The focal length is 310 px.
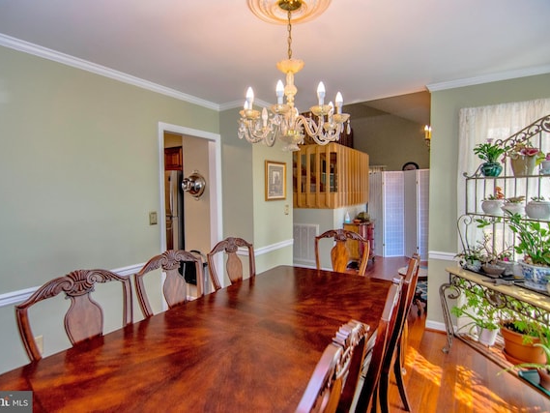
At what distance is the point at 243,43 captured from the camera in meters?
2.08

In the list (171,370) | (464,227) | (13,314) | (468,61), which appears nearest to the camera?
(171,370)

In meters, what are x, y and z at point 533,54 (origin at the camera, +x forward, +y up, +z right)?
(2.34, 1.14, 1.93)

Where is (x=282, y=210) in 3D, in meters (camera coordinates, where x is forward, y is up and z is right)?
(4.02, -0.05, 0.10)

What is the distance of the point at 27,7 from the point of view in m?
1.65

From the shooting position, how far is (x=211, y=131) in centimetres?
355

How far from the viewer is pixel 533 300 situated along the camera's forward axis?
193cm

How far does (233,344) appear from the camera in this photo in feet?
4.34

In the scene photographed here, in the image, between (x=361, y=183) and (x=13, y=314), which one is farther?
(x=361, y=183)

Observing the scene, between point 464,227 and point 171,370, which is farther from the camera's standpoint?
point 464,227

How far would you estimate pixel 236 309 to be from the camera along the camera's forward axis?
171 cm

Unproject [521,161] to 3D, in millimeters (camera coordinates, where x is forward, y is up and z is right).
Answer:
(2253, 328, 1778)

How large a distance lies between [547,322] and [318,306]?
4.62 ft

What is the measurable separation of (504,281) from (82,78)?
347 centimetres

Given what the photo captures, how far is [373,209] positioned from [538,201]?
4947 mm

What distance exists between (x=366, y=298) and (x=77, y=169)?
2255 mm

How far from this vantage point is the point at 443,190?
3022 millimetres

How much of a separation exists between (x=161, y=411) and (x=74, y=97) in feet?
7.61

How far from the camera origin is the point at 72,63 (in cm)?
230

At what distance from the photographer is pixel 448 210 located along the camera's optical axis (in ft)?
9.86

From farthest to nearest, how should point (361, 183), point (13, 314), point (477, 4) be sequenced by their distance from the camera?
1. point (361, 183)
2. point (13, 314)
3. point (477, 4)

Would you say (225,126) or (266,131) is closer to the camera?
(266,131)

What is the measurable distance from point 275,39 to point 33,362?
6.90 feet
